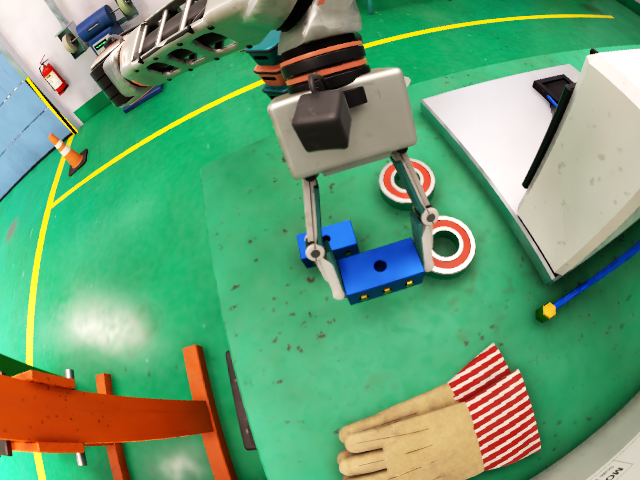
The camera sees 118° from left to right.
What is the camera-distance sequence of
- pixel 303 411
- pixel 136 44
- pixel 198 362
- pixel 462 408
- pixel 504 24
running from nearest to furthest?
pixel 136 44
pixel 462 408
pixel 303 411
pixel 198 362
pixel 504 24

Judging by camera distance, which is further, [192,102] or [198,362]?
[192,102]

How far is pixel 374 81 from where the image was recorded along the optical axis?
188 mm

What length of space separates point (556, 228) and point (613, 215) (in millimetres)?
100

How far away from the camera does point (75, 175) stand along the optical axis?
7.656 ft

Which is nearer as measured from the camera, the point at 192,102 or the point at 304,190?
the point at 304,190

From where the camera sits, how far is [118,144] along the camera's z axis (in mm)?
2321

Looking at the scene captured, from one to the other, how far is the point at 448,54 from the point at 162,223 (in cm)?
234.0

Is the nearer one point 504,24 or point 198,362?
point 198,362

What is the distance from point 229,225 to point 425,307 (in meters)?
0.345

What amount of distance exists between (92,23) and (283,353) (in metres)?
3.148

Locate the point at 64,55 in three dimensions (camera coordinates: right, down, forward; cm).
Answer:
(-274.5, -198.2, 209.9)

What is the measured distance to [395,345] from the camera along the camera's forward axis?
1.241 ft

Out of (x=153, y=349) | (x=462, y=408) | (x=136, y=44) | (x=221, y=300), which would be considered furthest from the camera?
(x=153, y=349)

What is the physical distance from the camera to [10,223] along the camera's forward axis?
2453 mm

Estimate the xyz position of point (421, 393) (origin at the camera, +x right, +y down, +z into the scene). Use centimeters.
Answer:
(12.7, 19.3, 34.3)

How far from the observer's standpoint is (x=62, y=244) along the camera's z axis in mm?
1921

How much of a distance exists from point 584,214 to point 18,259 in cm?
378.1

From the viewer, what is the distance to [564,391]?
0.289 metres

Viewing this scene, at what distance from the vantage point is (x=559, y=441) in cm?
26.0

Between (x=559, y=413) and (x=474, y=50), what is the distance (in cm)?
252.7

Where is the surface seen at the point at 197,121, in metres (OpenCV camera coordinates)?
(-0.934, -0.903, 2.122)

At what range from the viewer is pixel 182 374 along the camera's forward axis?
49.91 inches
